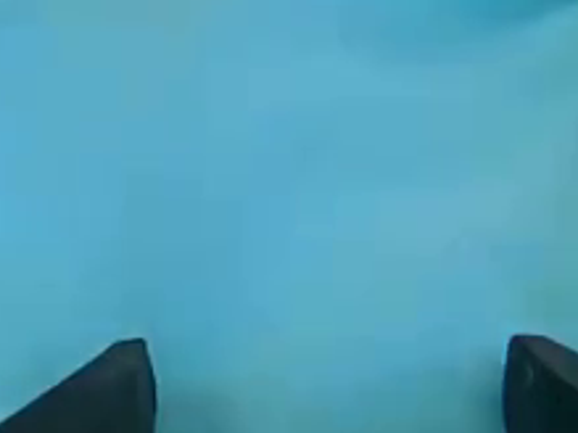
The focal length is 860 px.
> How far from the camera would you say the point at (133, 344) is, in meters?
0.101
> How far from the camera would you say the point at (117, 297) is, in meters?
0.132
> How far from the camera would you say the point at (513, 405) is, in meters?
0.104
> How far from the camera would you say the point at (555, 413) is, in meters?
0.092
